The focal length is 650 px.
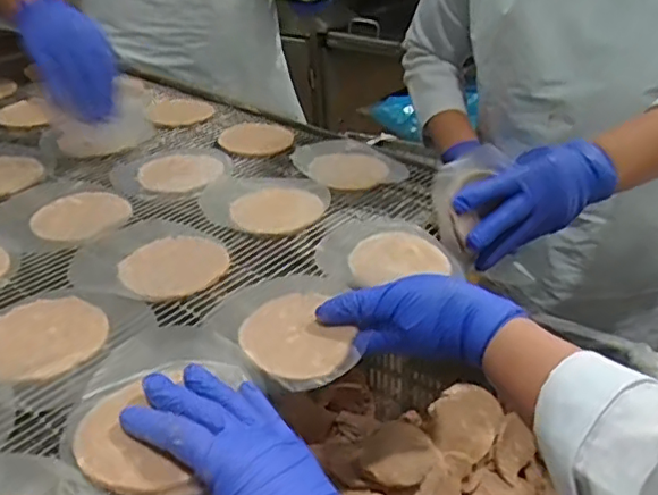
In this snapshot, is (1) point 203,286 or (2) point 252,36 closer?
(1) point 203,286

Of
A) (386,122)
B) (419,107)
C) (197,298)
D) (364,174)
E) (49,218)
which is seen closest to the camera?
(197,298)

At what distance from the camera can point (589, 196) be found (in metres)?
0.64

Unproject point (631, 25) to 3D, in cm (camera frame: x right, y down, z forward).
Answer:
(34.9, -25.6, 75.2)

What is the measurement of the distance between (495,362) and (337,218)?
0.22 m

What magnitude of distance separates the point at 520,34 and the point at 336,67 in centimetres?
139.0

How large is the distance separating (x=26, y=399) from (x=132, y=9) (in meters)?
0.72

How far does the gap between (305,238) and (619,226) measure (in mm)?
481

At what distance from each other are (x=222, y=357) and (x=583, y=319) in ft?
2.18

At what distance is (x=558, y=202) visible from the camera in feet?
2.00

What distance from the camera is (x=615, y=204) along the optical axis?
0.82 m

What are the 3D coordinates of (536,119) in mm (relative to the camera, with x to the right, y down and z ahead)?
(262, -161, 826)

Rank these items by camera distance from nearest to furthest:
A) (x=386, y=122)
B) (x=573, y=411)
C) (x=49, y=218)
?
(x=573, y=411)
(x=49, y=218)
(x=386, y=122)

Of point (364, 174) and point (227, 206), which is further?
point (364, 174)

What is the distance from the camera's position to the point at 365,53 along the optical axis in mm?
2022

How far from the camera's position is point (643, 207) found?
0.80 metres

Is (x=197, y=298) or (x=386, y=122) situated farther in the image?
(x=386, y=122)

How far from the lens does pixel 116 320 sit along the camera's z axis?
0.47 metres

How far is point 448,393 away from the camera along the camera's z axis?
2.434 feet

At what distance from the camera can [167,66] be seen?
3.322 ft

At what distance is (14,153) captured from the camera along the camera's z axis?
0.70 m

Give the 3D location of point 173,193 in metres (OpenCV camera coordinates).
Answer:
(-0.152, -0.052, 0.635)

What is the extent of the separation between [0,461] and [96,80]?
0.46 metres
